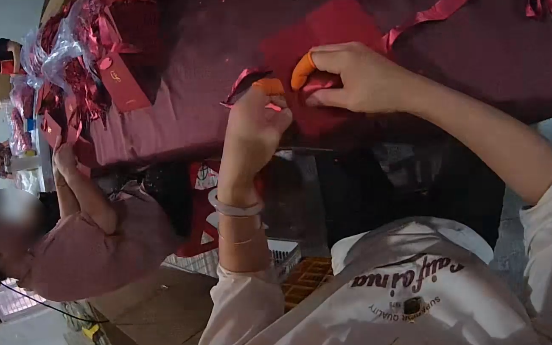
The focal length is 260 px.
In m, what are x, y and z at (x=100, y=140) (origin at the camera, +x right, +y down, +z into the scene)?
(-0.499, -0.086, 0.614)

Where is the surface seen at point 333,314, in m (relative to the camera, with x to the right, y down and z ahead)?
(0.059, 0.145, 0.233)

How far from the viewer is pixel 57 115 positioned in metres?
0.799

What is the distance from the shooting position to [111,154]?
58.8cm

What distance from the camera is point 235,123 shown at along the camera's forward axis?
259 millimetres

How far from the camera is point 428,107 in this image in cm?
22.1

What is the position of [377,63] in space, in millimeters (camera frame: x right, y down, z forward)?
(99, -104, 222)

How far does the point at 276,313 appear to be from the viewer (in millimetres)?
282

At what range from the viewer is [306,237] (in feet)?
4.194

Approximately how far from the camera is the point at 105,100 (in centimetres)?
55.6

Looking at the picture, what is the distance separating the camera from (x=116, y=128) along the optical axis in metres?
0.557

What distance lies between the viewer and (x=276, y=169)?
3.952 ft
